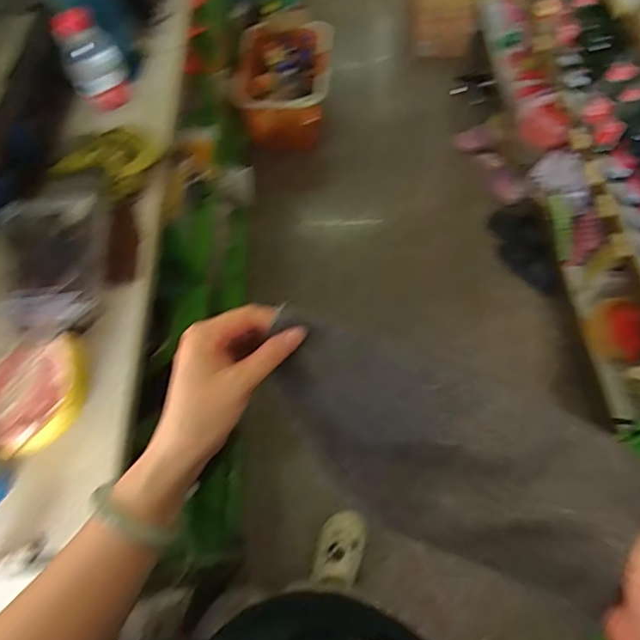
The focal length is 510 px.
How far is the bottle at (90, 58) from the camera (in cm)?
84.6
